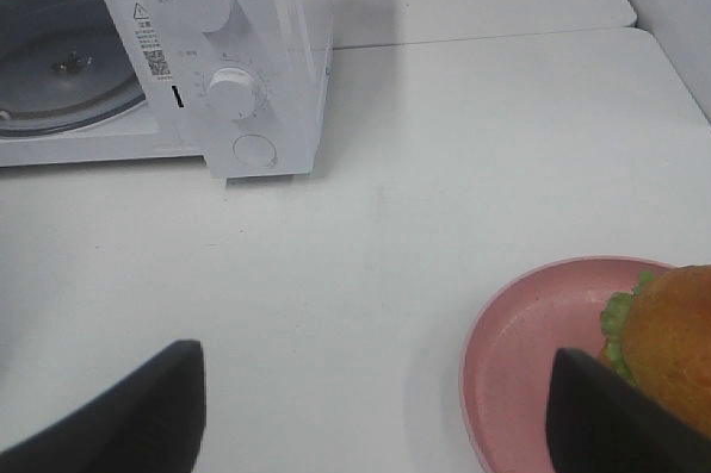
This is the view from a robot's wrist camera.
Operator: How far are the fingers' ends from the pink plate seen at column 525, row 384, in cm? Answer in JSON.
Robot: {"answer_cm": 28.0}
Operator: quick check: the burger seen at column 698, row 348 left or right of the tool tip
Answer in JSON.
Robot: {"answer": "right"}
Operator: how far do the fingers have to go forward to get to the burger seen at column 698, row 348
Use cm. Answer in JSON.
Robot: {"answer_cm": 14.3}
